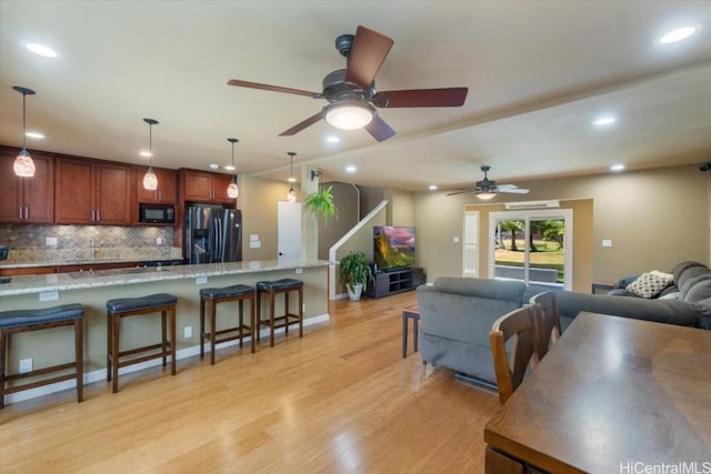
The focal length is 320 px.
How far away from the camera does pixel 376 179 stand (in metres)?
6.38

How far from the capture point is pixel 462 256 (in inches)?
299

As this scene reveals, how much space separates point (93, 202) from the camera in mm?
4844

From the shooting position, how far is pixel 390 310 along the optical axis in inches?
217

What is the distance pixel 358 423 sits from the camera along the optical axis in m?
2.24

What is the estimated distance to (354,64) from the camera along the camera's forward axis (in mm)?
1559

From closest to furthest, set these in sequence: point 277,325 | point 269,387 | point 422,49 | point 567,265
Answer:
point 422,49, point 269,387, point 277,325, point 567,265

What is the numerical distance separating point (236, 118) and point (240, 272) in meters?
1.68

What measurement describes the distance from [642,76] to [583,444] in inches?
105

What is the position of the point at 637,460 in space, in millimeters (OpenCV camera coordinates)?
(578, 458, 650)

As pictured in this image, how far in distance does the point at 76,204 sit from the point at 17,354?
298 centimetres

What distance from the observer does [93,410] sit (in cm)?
239

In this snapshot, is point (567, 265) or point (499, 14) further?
point (567, 265)

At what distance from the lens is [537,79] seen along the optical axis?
2283mm

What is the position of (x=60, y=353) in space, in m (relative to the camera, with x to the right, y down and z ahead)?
(-2.50, 0.99, 2.69)

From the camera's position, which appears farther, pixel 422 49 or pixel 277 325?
pixel 277 325

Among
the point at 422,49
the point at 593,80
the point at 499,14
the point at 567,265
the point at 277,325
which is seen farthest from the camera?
the point at 567,265

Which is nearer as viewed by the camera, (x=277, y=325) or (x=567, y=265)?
(x=277, y=325)

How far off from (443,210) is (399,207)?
1100 mm

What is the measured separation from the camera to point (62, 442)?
202 centimetres

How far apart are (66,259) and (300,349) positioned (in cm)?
399

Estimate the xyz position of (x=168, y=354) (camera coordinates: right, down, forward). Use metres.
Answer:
(-1.75, 1.10, 2.96)

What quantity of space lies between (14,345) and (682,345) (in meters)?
4.28
